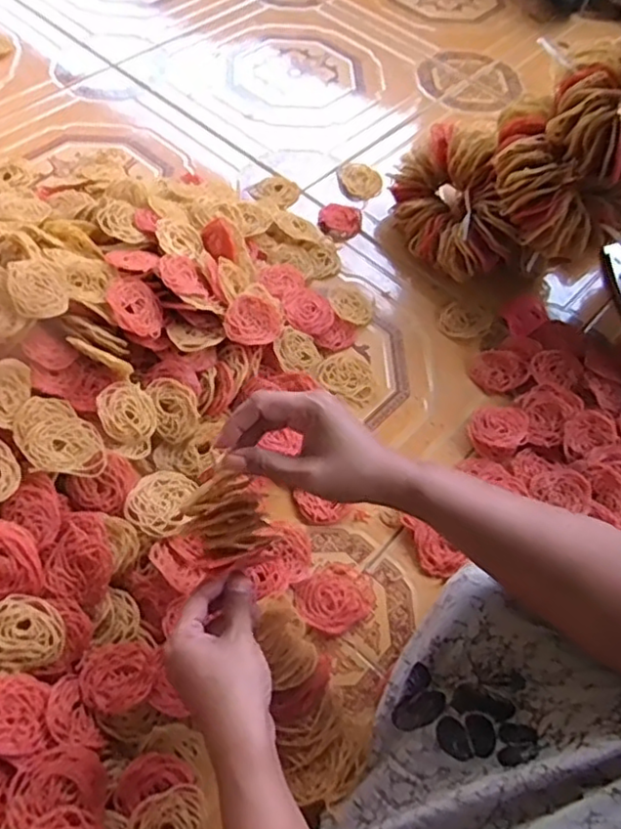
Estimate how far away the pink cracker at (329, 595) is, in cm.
58.3
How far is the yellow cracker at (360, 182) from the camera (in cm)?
88.3
